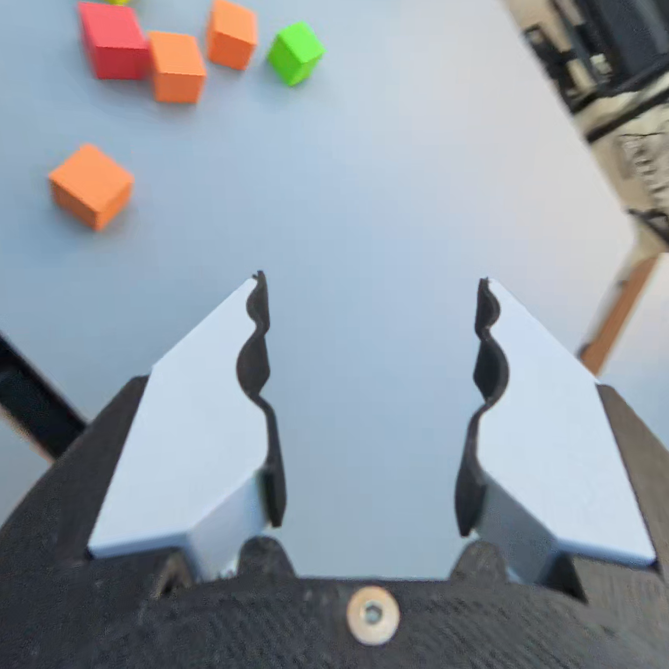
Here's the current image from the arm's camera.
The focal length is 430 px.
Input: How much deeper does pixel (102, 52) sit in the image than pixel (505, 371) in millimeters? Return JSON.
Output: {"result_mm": 146}
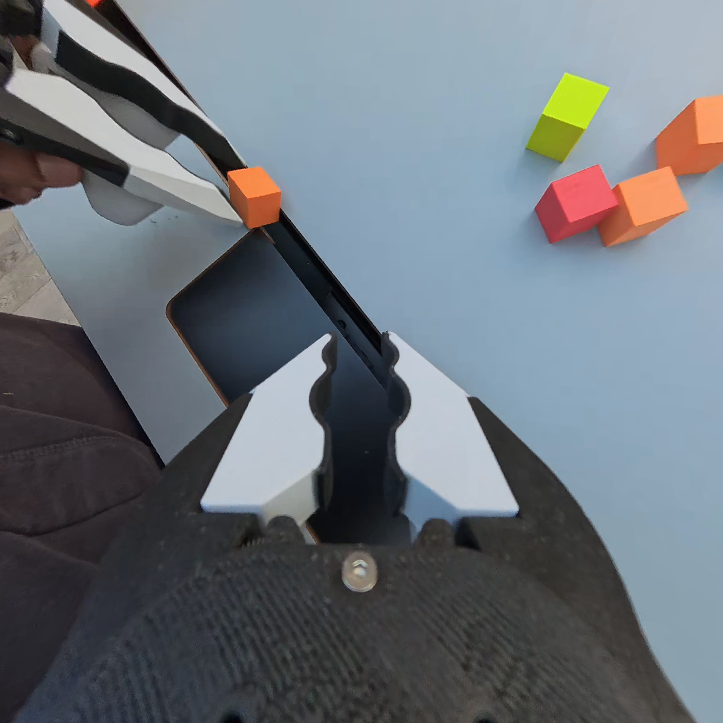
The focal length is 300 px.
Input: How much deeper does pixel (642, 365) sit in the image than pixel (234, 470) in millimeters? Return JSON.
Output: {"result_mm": 104}
